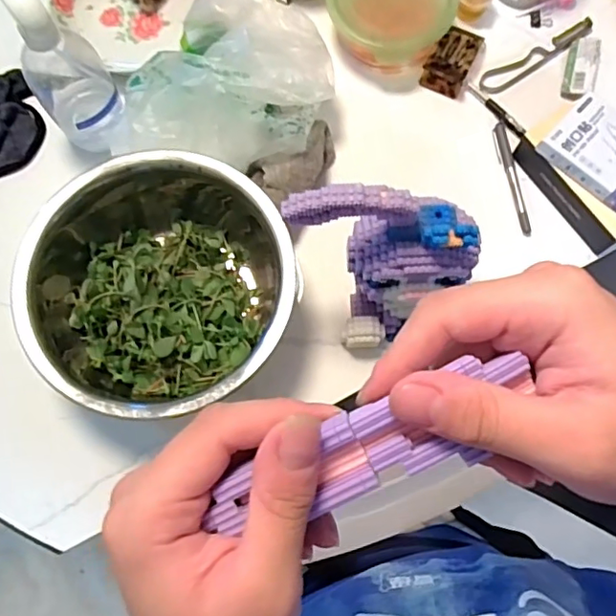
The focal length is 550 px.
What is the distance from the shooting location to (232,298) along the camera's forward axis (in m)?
0.571

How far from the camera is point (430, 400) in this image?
18.0cm

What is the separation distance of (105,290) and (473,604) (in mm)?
419

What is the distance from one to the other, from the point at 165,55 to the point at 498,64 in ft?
1.280

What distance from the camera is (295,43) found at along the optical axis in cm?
58.4

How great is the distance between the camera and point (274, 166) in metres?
0.581

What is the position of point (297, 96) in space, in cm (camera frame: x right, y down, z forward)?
(-1.1, -22.3, 58.4)

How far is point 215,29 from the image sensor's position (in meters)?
0.629

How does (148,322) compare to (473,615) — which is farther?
(148,322)

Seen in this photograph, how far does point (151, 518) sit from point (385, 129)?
0.579m

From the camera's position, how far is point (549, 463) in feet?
0.541

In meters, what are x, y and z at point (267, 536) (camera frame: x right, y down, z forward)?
(-0.013, 0.073, 0.177)

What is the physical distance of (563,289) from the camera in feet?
0.583

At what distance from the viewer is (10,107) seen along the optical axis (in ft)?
2.116

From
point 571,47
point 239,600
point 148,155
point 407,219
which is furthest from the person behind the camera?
point 571,47

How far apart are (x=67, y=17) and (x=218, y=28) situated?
0.196 m

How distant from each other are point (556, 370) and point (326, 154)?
1.604 feet

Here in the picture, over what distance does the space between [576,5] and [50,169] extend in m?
0.674

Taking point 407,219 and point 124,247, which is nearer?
point 407,219

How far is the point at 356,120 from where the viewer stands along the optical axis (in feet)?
2.177

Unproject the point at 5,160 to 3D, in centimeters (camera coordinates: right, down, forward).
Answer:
(-34.9, -17.0, 64.0)

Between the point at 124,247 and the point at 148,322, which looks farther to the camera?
the point at 124,247

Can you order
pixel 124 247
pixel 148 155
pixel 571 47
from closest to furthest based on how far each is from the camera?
pixel 148 155 < pixel 124 247 < pixel 571 47
